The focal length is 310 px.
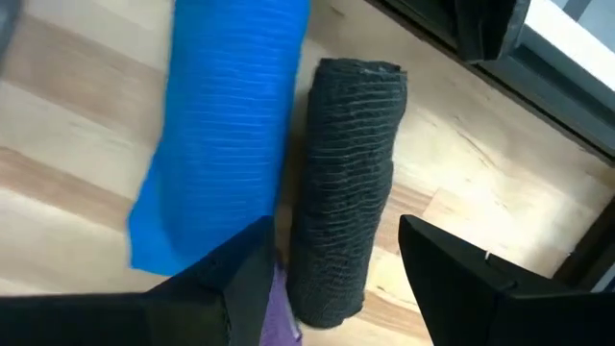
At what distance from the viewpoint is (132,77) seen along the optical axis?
12.5cm

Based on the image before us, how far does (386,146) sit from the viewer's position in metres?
0.111

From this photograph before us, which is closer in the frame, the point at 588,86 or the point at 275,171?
the point at 275,171

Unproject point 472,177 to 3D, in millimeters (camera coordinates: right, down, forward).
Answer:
(81, 1, 159)

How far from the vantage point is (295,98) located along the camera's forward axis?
13.7 centimetres

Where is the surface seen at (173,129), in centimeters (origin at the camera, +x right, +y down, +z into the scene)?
(-4.6, -1.5, 10.2)

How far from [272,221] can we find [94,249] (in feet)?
0.330

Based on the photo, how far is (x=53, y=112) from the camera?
0.125 metres

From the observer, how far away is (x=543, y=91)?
0.132m

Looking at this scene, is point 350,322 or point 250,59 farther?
point 350,322

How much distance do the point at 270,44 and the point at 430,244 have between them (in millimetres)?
76

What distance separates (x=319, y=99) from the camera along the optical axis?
0.340 feet

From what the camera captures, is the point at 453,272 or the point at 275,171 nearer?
the point at 453,272

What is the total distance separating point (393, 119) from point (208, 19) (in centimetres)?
6.7

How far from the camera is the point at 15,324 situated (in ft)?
0.115

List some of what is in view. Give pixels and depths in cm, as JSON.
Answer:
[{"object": "small blue roll", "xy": [232, 125], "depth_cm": 10.0}, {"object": "dark roll", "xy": [345, 183], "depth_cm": 10.7}]

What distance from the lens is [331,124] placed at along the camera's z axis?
10.3 centimetres

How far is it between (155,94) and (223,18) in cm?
5.4
